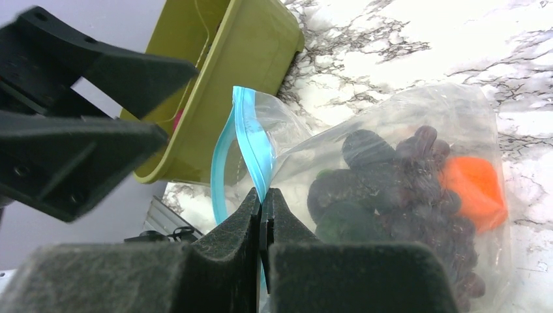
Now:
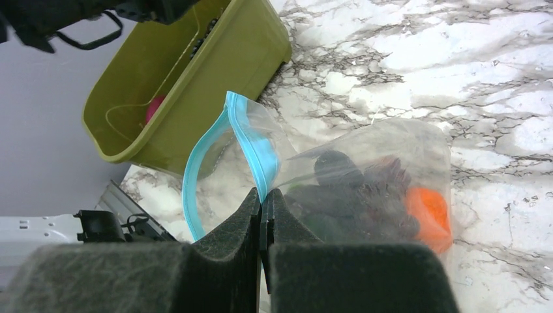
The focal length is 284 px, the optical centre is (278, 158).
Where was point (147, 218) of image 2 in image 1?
[191, 230]
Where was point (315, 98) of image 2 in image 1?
[336, 84]
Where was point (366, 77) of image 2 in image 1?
[388, 51]
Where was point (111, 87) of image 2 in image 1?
hidden
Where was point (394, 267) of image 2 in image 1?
on the gripper
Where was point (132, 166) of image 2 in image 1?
[168, 182]
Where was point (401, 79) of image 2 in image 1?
[427, 46]
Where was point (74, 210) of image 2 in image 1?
[126, 228]
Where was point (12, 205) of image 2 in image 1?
[73, 232]
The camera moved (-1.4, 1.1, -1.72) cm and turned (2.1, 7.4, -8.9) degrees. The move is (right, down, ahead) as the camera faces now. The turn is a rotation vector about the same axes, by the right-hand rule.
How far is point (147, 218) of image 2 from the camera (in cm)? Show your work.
In image 1: (191, 230)
Lens distortion: small
Corrected for the turn = (191, 230) rotated by (-2.1, -7.4, 8.9) degrees = (136, 227)
Disparity in x = 136 − 147 = -11 px
Pixels from centre = 136 − 278 = -142 px
Depth = (focal length × move right − pixels from centre × move ahead) / disparity = (284 × (-1.4) − (-142) × (-1.72)) / (-11) = (-397.6 − 244.24) / (-11) = -641.84 / (-11) = 58.3 cm
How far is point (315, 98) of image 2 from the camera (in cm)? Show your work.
In image 1: (336, 84)
Lens distortion: small
Corrected for the turn = (336, 84) rotated by (-2.1, -7.4, 8.9) degrees = (308, 103)
Disparity in x = 308 − 315 = -7 px, too small to triangulate
Depth by eye ≈ 46.5 cm
